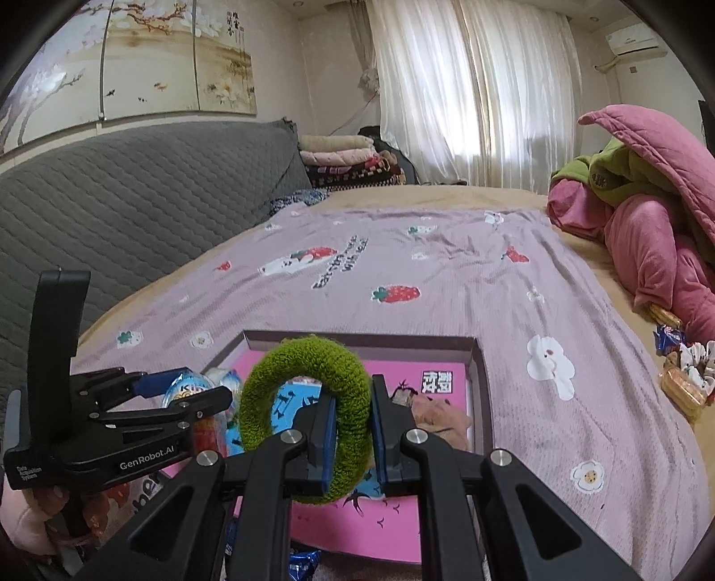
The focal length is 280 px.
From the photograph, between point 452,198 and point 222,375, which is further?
point 452,198

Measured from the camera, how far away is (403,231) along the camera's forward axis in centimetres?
68.0

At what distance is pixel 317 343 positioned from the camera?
0.113 m

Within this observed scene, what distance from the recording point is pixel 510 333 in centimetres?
31.1

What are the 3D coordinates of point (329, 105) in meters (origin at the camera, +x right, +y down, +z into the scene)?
(-0.262, -2.094, 2.178)

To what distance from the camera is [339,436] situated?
3.90 inches

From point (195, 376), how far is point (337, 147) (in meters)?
1.880

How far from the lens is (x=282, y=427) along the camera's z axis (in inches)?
9.37

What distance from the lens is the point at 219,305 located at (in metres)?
0.473

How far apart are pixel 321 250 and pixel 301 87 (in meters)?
2.474

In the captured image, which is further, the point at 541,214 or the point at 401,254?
the point at 541,214

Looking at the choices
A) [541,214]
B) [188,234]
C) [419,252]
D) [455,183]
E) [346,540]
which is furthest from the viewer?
[455,183]

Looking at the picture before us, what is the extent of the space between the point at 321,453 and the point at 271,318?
0.378 meters

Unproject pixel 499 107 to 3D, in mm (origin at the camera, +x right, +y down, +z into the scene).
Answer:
(1345, -1911, 1753)

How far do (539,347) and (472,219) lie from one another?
21.57 inches

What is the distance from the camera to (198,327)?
41.5cm

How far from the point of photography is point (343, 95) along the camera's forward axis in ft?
6.896
